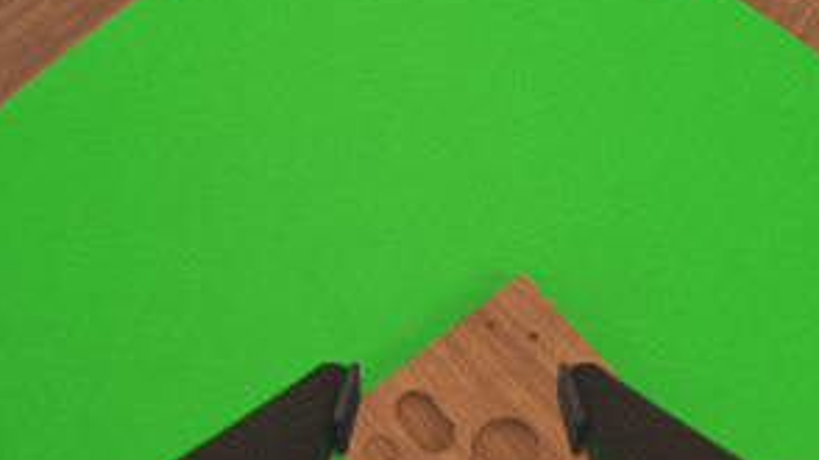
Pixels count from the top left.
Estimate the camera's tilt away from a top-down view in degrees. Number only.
25
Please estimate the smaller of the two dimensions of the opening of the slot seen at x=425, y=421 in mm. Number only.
27
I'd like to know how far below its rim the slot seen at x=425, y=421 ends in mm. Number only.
9
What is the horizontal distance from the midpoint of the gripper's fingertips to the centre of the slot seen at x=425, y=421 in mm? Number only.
45
